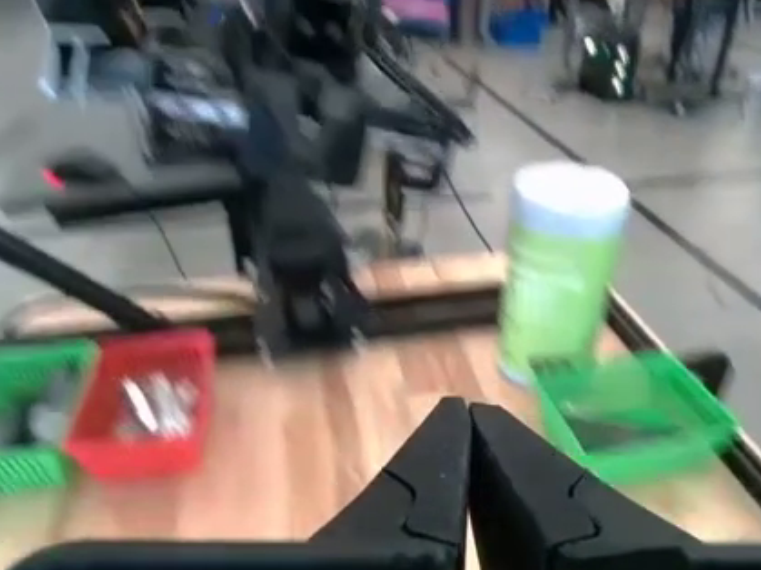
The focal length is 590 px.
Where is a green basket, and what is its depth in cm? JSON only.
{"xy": [638, 423], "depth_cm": 57.4}
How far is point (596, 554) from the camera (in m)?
0.054
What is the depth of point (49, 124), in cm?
358.5
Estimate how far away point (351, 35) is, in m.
0.350
